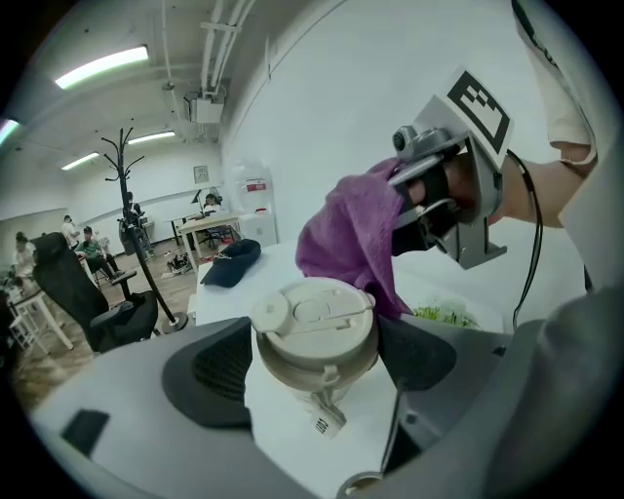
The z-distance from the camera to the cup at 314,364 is 0.064 metres.
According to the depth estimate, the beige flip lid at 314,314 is 0.082 metres from the camera.
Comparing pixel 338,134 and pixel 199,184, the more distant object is pixel 199,184.
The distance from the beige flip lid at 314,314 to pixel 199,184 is 5.602 metres.
